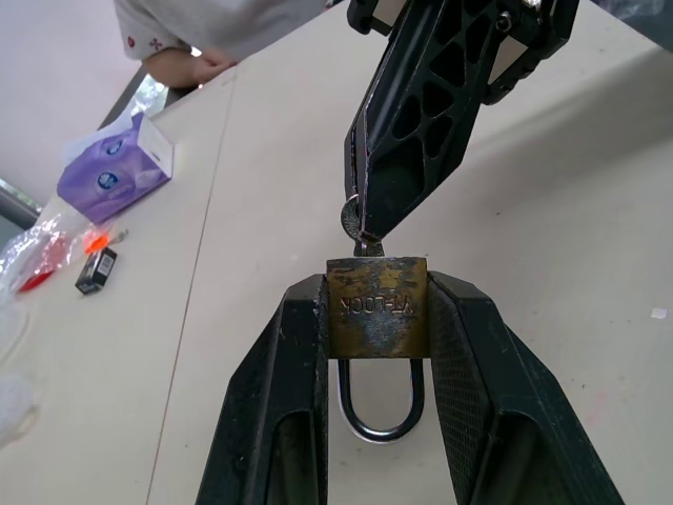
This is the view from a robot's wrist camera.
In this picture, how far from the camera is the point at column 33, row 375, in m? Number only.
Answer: 0.386
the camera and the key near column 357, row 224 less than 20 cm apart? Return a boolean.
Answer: true
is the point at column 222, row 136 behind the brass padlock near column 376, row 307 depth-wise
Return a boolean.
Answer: true
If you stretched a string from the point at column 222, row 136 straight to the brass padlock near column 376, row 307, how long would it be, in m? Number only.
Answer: 0.474
